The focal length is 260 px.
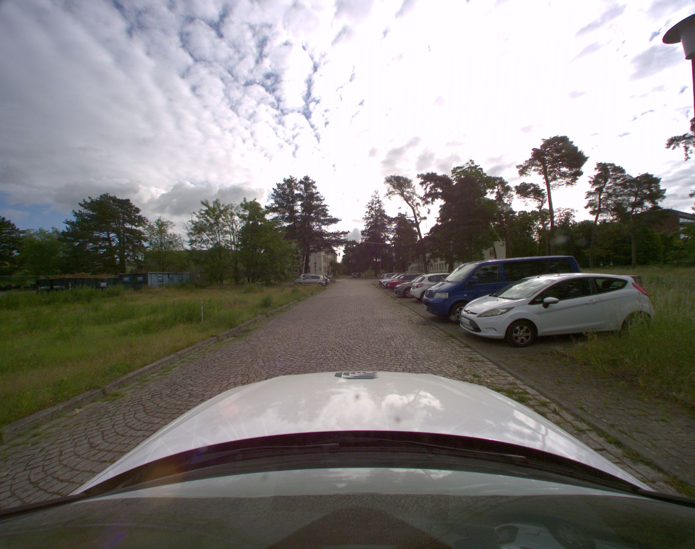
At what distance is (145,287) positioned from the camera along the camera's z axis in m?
21.0

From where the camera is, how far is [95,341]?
5.82 m

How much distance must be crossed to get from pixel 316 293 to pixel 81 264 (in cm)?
5533

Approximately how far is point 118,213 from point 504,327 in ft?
227

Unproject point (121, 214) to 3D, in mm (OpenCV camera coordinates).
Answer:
(-49044, -12337, 55355)

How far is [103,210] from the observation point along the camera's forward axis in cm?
4986

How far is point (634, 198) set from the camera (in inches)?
1963

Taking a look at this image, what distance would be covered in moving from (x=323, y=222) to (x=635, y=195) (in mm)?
55131

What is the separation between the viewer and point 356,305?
40.0ft

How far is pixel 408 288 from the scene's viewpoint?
53.7ft

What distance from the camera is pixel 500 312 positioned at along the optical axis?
18.6 feet

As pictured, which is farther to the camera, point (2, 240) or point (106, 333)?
point (2, 240)

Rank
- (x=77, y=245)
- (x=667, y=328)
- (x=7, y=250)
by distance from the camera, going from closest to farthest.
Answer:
(x=667, y=328) → (x=77, y=245) → (x=7, y=250)

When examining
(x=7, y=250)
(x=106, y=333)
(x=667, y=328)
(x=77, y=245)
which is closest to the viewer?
(x=667, y=328)

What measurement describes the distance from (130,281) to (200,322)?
20.9 metres

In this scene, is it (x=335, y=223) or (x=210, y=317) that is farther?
(x=335, y=223)

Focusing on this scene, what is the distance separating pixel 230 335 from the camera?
24.2ft

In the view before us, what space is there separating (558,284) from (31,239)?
8386 cm

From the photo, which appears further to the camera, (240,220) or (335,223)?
(335,223)

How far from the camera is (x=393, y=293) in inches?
772

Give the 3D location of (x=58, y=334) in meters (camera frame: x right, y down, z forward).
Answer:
(-7.15, 1.47, 6.32)

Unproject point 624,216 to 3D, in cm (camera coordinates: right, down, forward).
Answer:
(4962, -1005, 4739)

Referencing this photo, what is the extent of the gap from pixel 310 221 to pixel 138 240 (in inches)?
1646
